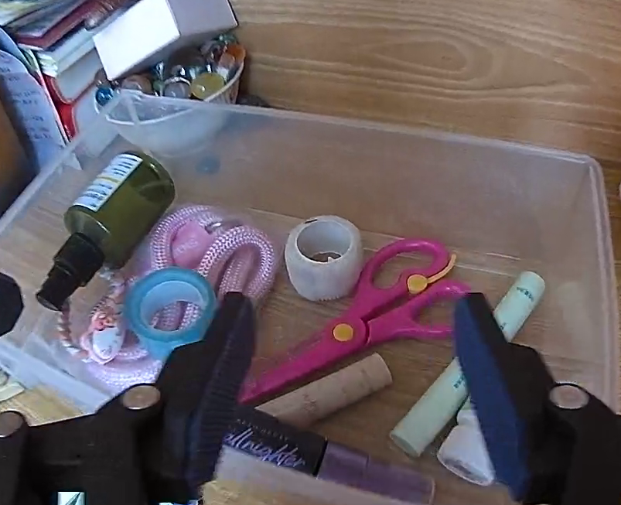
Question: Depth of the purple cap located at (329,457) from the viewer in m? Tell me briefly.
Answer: About 0.162 meters from the camera.

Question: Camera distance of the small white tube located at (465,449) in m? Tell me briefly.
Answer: 0.165 meters or so.

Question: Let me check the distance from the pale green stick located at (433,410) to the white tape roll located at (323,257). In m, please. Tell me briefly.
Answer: Roughly 0.097 meters in a straight line.

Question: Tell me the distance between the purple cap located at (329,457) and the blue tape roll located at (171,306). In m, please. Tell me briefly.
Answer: 0.090 meters or so.

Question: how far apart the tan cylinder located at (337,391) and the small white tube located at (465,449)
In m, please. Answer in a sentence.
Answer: It comes to 0.058 meters.

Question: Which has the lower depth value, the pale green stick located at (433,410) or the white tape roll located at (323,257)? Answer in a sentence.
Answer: The closer one is the pale green stick.

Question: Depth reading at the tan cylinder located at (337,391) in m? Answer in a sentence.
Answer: It's roughly 0.194 meters from the lens.

